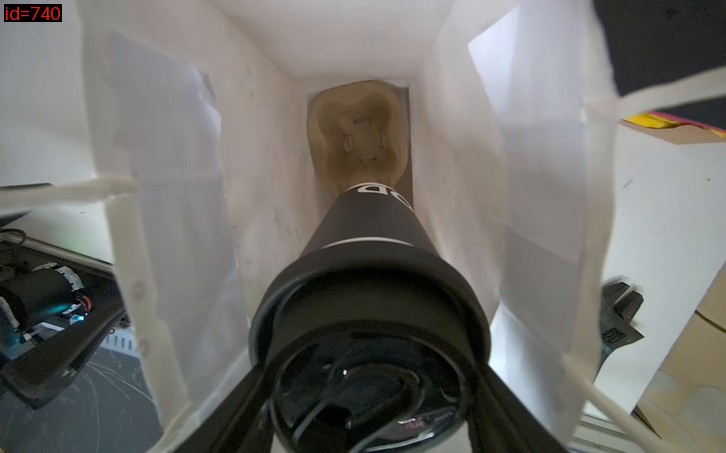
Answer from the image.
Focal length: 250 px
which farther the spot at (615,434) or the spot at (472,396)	spot at (615,434)
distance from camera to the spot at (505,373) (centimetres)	15.9
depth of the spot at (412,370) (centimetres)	7.0
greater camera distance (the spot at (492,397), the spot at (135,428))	spot at (135,428)
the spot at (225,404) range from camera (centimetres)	6.3
